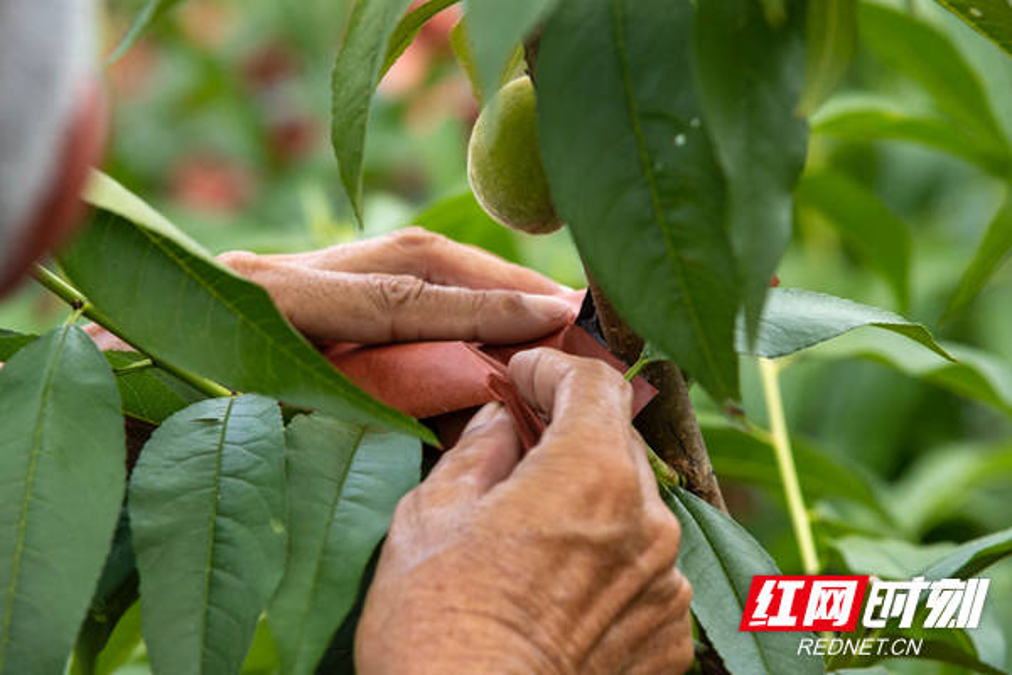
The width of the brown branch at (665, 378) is 18 millimeters.
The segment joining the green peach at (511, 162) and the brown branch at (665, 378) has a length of 77 millimeters.
